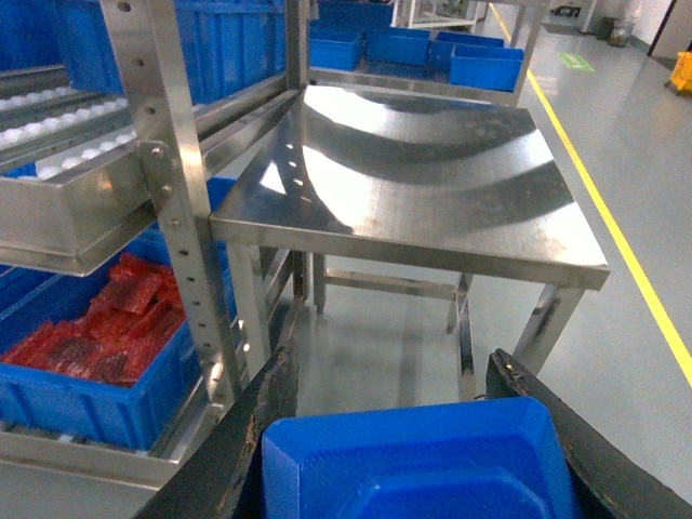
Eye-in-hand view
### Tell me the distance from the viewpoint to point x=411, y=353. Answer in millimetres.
Roughly 1456 mm from the viewpoint.

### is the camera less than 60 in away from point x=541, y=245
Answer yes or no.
yes

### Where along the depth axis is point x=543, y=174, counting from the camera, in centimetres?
About 78.3 cm.

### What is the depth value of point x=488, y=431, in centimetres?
Close to 6.5 cm.

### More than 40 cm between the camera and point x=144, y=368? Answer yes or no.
yes

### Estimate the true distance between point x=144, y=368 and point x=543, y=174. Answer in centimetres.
Approximately 83.0 cm.

